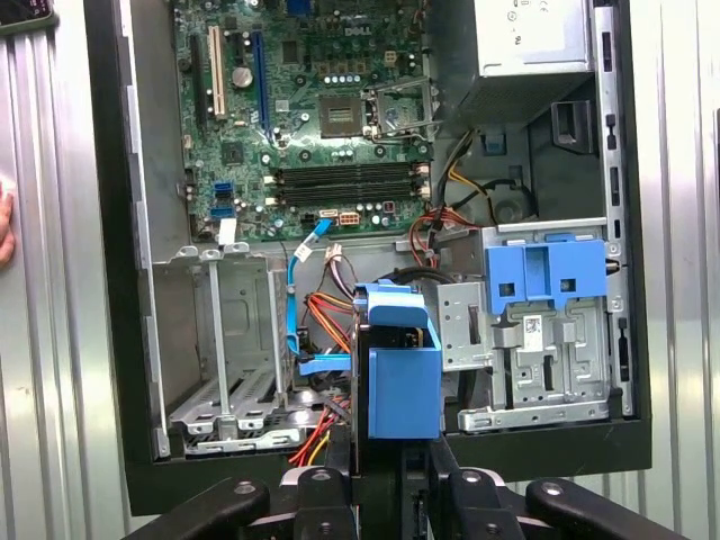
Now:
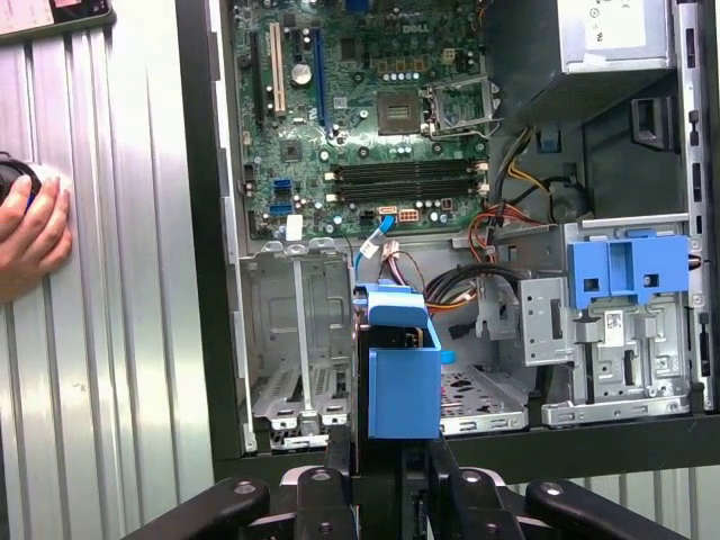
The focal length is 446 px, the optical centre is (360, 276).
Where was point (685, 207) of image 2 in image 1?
[604, 211]
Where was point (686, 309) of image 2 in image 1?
[606, 314]
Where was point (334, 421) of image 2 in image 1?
[251, 425]
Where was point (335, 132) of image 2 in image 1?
[277, 135]
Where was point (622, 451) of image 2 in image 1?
[539, 457]
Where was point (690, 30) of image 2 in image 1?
[606, 34]
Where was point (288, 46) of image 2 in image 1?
[229, 49]
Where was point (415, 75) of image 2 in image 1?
[356, 78]
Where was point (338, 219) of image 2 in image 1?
[279, 223]
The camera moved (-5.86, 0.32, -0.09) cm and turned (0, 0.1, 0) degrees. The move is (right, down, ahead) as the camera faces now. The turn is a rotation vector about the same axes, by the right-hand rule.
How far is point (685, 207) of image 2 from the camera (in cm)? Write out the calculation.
Same point in image 1: (604, 211)
Lens distortion: small
With the camera's turn undone = (604, 211) rotated by (0, -0.1, 0) degrees = (603, 211)
Disparity in x = 603 - 685 = -82 px
Pixels from centre = 603 - 360 = 243 px
Depth = (focal length * move right - pixels from centre * move ahead) / disparity = (446 * (-5.86) - 243 * (-0.09)) / (-82) = (-2613.56 - (-21.87)) / (-82) = -2591.69 / (-82) = 31.6 cm
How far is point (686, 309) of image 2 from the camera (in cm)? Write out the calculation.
Same point in image 1: (606, 314)
Lens distortion: small
With the camera's turn undone = (606, 314) rotated by (0, -0.1, 0) degrees = (605, 314)
Disparity in x = 605 - 686 = -81 px
Pixels from centre = 605 - 360 = 245 px
Depth = (focal length * move right - pixels from centre * move ahead) / disparity = (446 * (-5.86) - 245 * (-0.09)) / (-81) = (-2613.56 - (-22.05)) / (-81) = -2591.51 / (-81) = 32.0 cm
